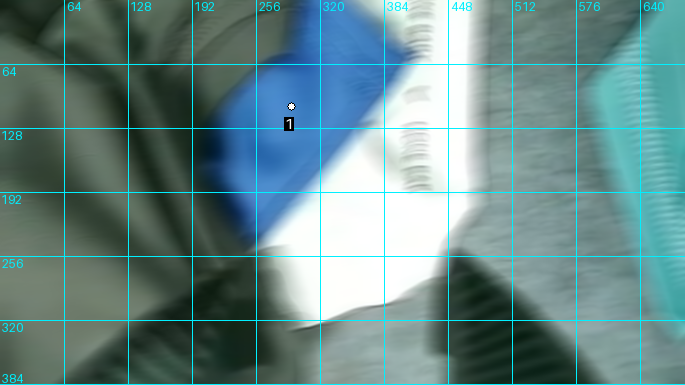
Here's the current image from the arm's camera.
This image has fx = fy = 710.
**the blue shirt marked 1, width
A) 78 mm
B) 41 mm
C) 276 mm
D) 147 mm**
B)

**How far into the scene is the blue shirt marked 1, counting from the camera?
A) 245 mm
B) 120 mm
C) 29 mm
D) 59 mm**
A)

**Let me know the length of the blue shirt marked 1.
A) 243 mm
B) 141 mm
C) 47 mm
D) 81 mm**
D)

